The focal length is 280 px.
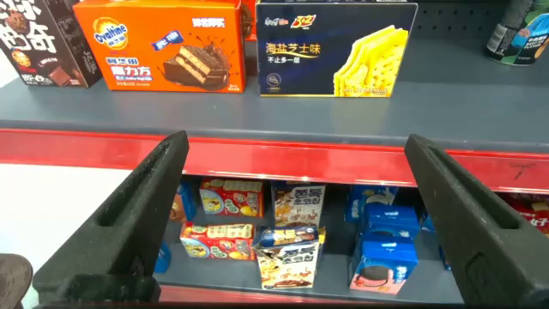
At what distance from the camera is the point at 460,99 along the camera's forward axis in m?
0.346

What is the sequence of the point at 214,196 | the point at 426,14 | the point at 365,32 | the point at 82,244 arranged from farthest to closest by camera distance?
1. the point at 214,196
2. the point at 426,14
3. the point at 365,32
4. the point at 82,244

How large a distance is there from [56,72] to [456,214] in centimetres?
44.3

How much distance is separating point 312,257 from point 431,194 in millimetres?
439

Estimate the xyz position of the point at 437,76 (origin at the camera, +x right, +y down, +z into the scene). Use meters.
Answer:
(0.222, -0.111, 0.389)

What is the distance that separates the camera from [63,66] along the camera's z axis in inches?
13.66

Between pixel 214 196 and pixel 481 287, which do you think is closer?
pixel 481 287

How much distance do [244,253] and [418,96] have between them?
0.446 metres

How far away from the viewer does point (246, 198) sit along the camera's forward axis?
2.129ft

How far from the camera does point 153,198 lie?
0.091 m

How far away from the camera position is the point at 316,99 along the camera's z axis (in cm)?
34.1

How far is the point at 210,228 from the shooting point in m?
0.579

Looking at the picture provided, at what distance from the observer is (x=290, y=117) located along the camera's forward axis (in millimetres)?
314

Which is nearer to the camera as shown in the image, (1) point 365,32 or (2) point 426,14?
(1) point 365,32

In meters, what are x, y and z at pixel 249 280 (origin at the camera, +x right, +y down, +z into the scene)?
(-0.056, 0.257, 0.591)

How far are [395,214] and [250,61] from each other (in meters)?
0.400

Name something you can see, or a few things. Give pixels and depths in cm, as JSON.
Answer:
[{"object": "navy box", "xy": [337, 50], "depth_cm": 30.6}]

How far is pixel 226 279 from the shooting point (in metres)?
0.592
